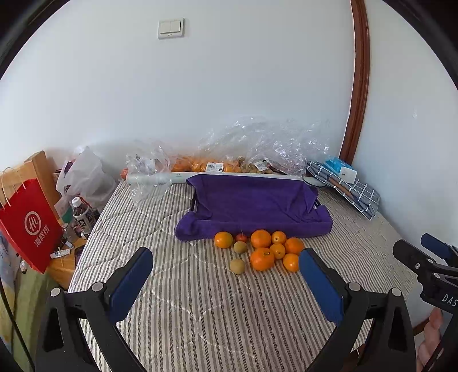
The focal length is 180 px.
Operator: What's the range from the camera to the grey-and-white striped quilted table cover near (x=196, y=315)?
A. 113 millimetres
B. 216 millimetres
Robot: B
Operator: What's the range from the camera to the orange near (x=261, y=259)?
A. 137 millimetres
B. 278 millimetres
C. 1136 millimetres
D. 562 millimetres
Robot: B
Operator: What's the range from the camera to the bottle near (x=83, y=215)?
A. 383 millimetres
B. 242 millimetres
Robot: A
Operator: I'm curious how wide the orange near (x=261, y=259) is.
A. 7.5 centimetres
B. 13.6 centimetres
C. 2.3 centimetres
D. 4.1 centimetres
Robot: D
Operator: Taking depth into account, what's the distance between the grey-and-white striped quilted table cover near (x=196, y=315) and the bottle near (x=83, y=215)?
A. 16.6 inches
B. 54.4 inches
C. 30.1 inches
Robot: A
